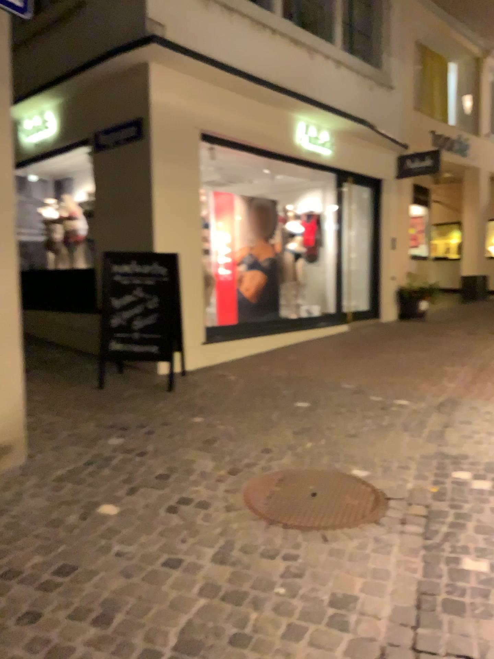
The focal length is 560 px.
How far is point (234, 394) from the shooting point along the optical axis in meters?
4.73

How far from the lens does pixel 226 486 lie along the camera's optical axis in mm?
2998

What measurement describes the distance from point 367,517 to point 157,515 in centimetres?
101

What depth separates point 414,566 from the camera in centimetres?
222

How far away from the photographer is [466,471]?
3115 mm

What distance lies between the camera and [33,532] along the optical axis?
252 centimetres

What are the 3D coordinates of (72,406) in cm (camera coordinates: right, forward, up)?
(-136, 434, -66)

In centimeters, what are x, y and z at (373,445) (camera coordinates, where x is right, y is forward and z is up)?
(82, 359, -80)

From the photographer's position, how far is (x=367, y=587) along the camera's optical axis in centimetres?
209

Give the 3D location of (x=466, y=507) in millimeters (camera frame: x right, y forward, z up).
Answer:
(1063, 2686, -894)

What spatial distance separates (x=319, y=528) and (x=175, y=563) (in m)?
0.69

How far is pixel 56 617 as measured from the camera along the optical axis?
1930 millimetres

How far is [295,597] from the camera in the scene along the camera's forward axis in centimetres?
203

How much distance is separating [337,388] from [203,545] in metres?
2.71

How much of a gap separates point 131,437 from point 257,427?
0.88 m

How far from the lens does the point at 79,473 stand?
3.14 m

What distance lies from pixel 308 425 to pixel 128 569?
2010mm
